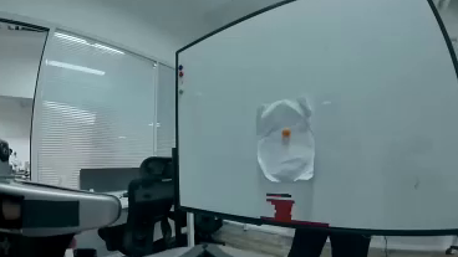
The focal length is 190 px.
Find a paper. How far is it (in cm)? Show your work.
Location: (285, 140)
Edges: (258, 140), (314, 140)
Size in the image = 314 - 258 = 56 px
Actual size ~ 20.2 cm
Distance = focal length * actual size / size in the image = 190 * 20.2 / 56 = 68.5 cm
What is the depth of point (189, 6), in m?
2.600
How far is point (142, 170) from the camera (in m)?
1.245
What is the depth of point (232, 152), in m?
0.781
